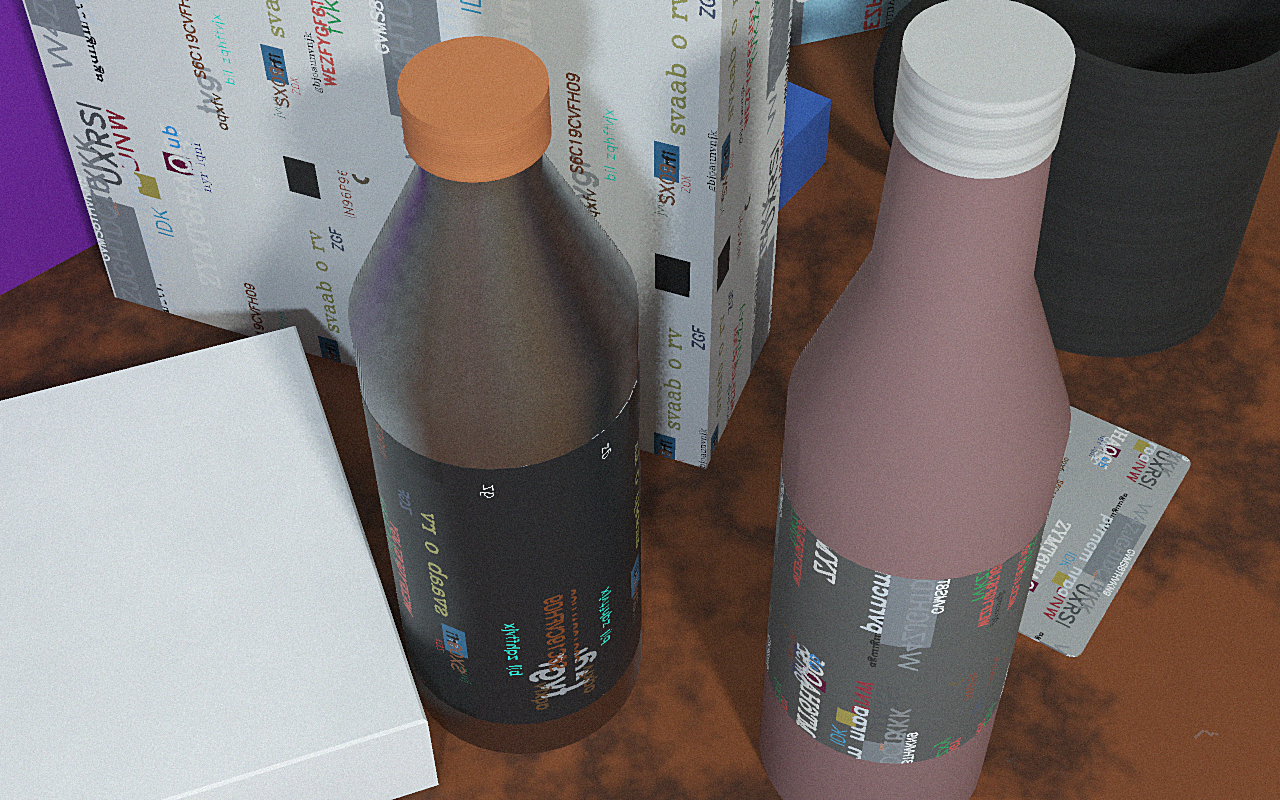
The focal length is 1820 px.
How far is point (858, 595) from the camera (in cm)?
39.5
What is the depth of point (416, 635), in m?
0.47
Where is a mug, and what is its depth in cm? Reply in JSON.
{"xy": [1144, 163], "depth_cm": 52.4}
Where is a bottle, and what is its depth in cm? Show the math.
Position in the image: (503, 412)
Endpoints: (362, 397), (639, 392)
Size in the image = sqrt((639 - 362)**2 + (397 - 392)**2) = 277 px
Real size ~ 6.2 cm
Depth = focal length * real size / size in the image = 1820 * 6.2 / 277 = 40.7 cm
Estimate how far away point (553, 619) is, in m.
0.45
